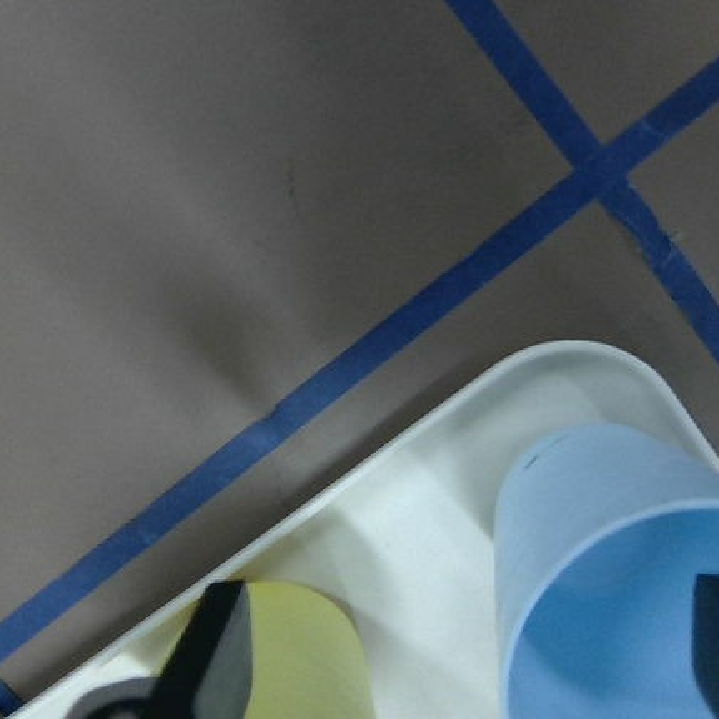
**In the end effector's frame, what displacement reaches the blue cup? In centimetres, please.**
2.7 to the right, 2.1 up, 1.0 back

